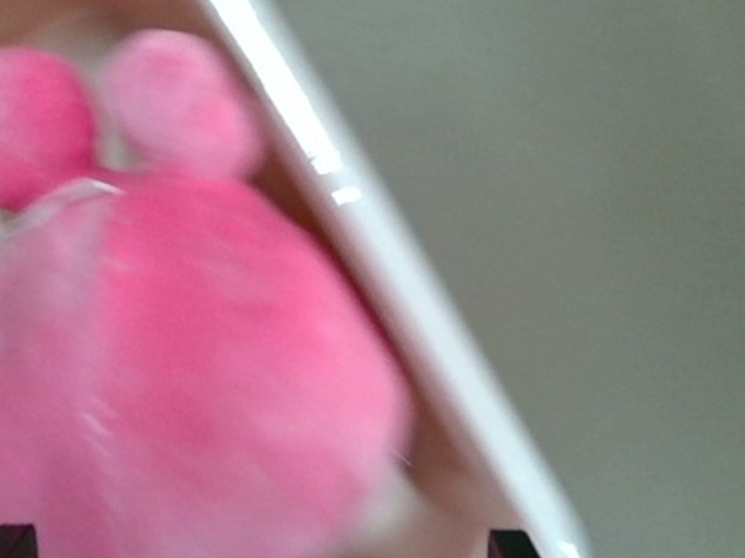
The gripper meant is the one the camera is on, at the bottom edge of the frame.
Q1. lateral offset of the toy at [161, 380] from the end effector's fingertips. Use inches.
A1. 1.3 inches left

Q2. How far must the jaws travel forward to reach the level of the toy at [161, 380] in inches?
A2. 2.1 inches

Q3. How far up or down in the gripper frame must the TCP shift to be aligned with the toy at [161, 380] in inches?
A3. 0.9 inches up

